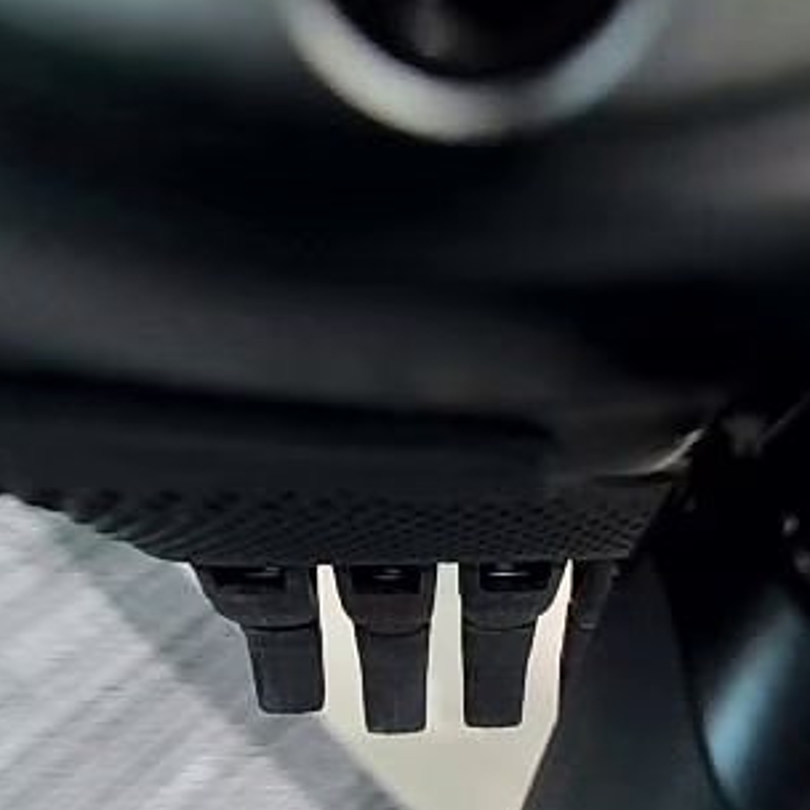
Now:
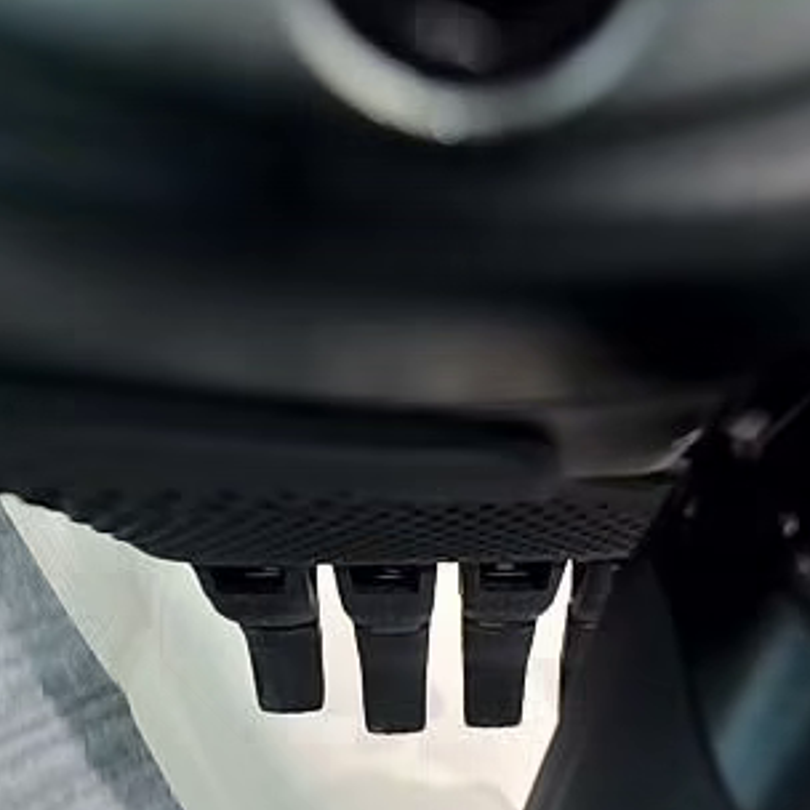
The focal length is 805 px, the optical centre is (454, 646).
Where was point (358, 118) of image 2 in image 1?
on the gripper
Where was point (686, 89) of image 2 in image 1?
on the gripper
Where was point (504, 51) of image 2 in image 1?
on the gripper
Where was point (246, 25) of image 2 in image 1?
on the gripper
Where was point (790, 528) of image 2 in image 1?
on the gripper
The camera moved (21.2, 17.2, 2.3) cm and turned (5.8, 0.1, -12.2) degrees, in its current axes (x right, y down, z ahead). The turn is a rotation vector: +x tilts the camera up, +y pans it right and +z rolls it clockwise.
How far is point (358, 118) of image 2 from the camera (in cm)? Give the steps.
Same point in image 1: it moves with the camera, so can't triangulate
Estimated depth ~ 4.5 cm
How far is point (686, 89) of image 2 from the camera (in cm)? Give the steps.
Same point in image 1: it moves with the camera, so can't triangulate
Estimated depth ~ 4.4 cm
